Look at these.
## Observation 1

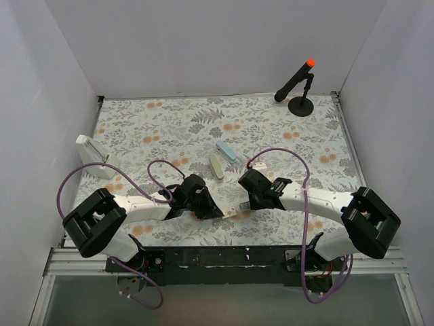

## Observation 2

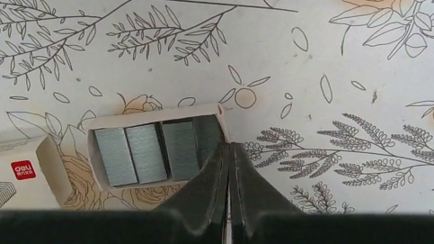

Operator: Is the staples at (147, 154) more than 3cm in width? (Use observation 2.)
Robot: No.
